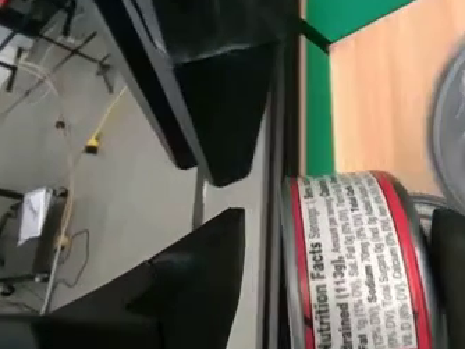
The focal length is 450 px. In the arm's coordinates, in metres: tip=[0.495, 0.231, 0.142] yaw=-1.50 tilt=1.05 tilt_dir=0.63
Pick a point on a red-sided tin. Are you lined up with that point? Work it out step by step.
Red-sided tin: pixel (364, 313)
Going straight down, the gripper lands at: (343, 224)
Offset right in the image ~ 0.006 m
Offset up in the image ~ -0.022 m
Image right, in the arm's axes = (cos(yaw), sin(yaw)) = (cos(-1.50), sin(-1.50)) = (0.071, -0.997)
Image up, in the arm's axes = (-sin(yaw), cos(yaw)) = (0.997, 0.071)
Move = offset right * image right + offset up * image up = 0.006 * (0.071, -0.997) + (-0.022) * (0.997, 0.071) = (-0.022, -0.008) m
Goal = tip + move = (0.495, 0.231) + (-0.022, -0.008) = (0.473, 0.223) m
Distance to move = sqrt((-0.022)**2 + (-0.008)**2) = 0.023 m
Lined up (within 0.02 m)? 0.023 >= 0.02, so no
